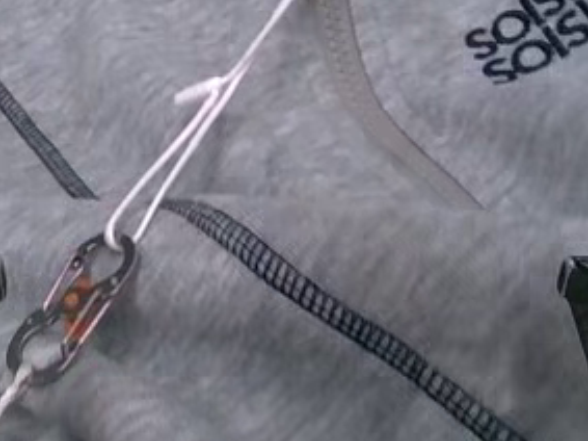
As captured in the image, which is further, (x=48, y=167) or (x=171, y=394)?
(x=48, y=167)

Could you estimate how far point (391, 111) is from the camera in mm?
176

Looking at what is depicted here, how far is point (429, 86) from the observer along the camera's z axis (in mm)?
178

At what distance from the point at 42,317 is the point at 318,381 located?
5.0cm

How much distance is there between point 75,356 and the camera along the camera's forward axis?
0.138 metres

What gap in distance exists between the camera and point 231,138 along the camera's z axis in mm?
180

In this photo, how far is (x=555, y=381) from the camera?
4.44 inches

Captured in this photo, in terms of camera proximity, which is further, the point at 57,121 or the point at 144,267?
the point at 57,121

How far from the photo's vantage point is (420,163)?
0.167 m

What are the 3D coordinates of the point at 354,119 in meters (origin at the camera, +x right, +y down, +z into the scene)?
(0.013, -0.022, 0.177)

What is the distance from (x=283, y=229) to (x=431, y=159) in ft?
0.144

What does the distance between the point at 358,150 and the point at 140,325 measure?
0.197 feet

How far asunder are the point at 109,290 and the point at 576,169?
8.7 cm

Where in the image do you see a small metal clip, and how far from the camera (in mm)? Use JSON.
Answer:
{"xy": [69, 300], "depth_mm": 142}

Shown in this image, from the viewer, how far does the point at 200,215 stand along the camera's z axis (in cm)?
14.7

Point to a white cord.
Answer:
(212, 94)

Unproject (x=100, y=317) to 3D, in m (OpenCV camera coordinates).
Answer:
(-0.034, 0.017, 0.140)

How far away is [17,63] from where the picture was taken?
0.213m

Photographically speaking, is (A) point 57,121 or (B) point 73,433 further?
(A) point 57,121
